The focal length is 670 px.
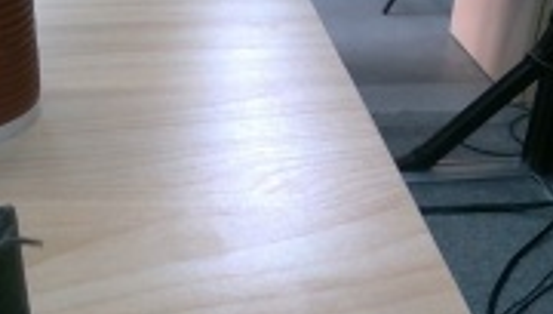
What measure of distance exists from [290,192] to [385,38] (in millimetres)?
2040

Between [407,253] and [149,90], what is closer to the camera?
[407,253]

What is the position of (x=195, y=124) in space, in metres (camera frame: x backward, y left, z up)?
(-0.283, 0.034, 0.013)

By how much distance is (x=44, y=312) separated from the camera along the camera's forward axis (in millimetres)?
186

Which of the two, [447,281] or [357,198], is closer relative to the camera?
[447,281]

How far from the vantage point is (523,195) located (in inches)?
55.96

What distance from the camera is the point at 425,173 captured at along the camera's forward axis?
4.905 ft

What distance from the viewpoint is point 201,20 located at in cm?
39.8

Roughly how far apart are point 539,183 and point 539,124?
13.2cm

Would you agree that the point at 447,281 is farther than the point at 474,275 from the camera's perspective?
No

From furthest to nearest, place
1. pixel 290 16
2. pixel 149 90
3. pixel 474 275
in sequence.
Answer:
1. pixel 474 275
2. pixel 290 16
3. pixel 149 90

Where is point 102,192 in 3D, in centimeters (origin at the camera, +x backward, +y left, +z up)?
(-23.9, 6.1, -1.3)

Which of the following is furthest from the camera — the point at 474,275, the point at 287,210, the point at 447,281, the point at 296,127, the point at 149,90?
the point at 474,275

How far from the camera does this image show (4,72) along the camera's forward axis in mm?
260

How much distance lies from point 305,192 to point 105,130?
0.093 meters

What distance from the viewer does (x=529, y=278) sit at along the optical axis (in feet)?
3.941

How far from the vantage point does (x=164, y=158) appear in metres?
0.259

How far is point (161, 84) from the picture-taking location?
1.049 ft

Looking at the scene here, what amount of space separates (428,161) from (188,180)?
126.9 cm

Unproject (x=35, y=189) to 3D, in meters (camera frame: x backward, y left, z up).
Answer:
(-0.241, 0.086, -0.012)

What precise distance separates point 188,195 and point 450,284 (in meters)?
0.095

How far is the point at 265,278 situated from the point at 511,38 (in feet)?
5.773

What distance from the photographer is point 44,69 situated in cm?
33.4
